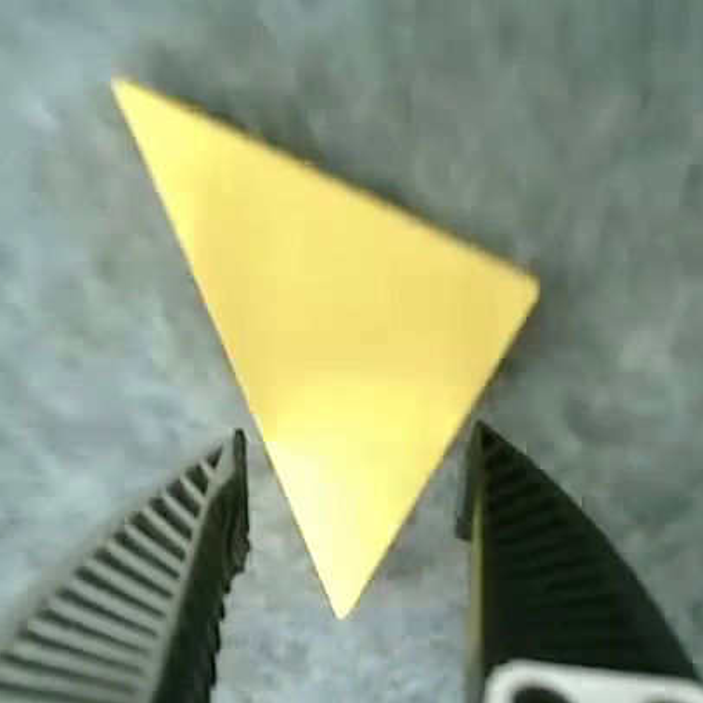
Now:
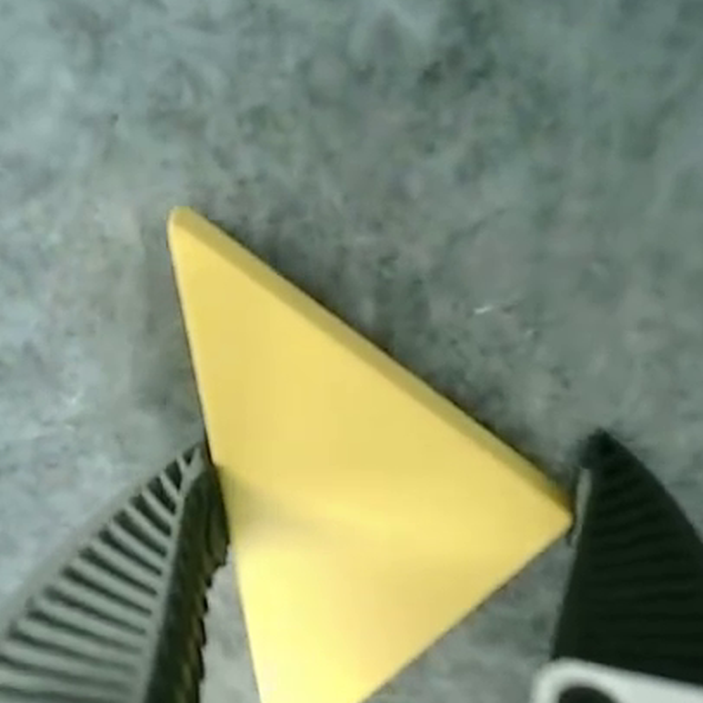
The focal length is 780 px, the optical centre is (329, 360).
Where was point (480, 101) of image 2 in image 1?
out of view
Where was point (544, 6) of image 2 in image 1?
out of view
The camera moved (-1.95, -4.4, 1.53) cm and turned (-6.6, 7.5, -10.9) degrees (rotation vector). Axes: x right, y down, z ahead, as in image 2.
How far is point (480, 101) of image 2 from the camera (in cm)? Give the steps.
Same point in image 1: out of view, so can't triangulate
Estimated depth ≈ 9.1 cm
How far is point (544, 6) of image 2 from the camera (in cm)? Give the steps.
Same point in image 1: out of view, so can't triangulate
Estimated depth ≈ 8.7 cm
